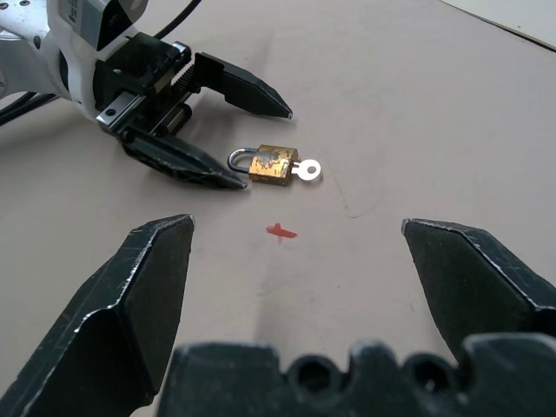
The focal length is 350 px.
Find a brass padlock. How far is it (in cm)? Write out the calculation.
Pixel: (274, 164)
Endpoints: (228, 160), (320, 170)
Size in pixels = sqrt((320 - 228)**2 + (170 - 160)**2) = 93 px
Physical size ~ 5.7 cm
Distance = focal length * physical size / size in pixels = 350 * 5.7 / 93 = 21.5 cm
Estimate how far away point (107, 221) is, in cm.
19.8
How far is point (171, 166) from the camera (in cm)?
19.1
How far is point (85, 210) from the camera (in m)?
0.206
